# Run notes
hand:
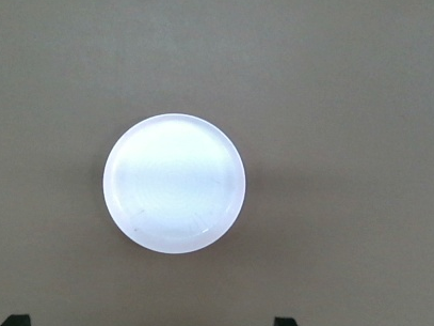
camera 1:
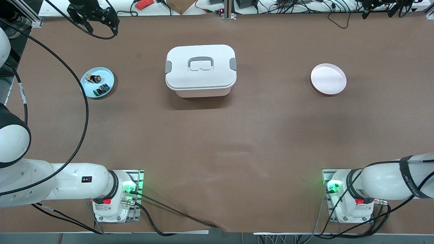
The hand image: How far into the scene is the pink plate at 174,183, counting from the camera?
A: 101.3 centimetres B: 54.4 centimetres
B
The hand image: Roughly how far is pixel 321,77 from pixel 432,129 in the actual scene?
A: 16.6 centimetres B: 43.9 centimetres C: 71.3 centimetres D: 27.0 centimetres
A
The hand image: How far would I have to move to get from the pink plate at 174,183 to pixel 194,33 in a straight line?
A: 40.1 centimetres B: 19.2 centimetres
B
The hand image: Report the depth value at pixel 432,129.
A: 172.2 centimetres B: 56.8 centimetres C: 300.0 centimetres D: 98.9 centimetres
B
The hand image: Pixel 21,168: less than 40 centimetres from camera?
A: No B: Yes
A
